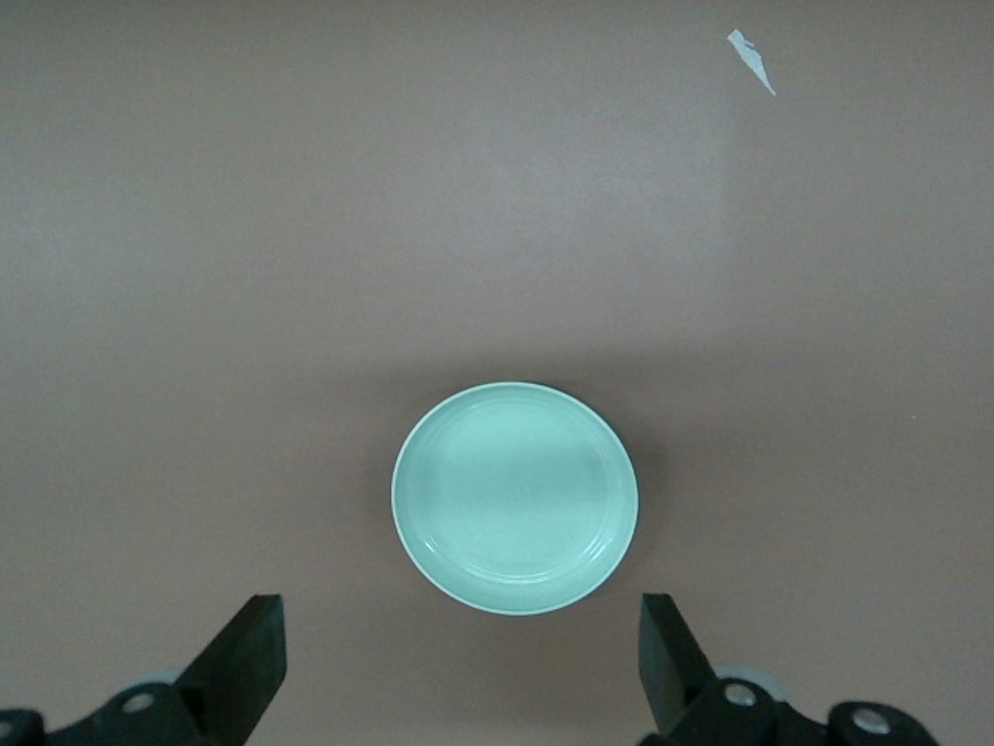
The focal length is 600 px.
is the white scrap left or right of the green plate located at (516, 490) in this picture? Right
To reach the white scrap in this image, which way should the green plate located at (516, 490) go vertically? Up
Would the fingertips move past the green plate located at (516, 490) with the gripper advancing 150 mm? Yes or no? No
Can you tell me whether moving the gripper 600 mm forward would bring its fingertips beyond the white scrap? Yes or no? Yes
